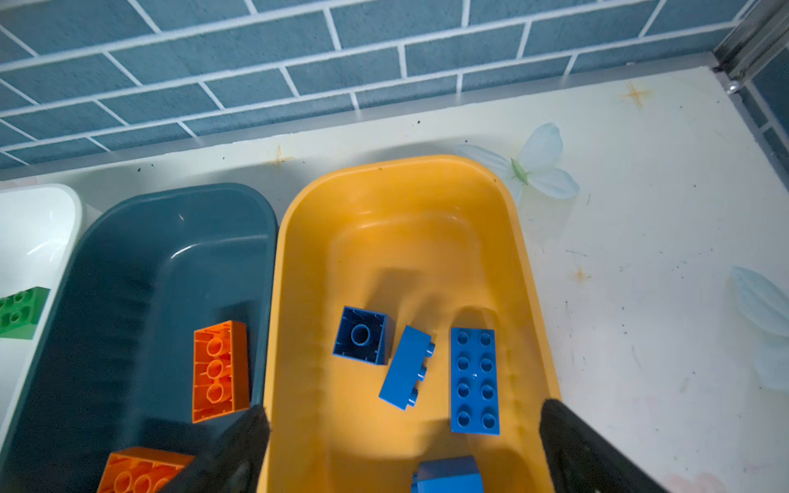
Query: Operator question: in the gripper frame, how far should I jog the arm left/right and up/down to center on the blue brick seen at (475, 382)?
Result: right 5.2 centimetres; down 7.0 centimetres
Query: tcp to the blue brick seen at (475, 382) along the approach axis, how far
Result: roughly 7.2 centimetres
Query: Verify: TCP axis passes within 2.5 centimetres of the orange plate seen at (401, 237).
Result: yes
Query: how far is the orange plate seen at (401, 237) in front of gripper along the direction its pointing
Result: roughly 17.3 centimetres
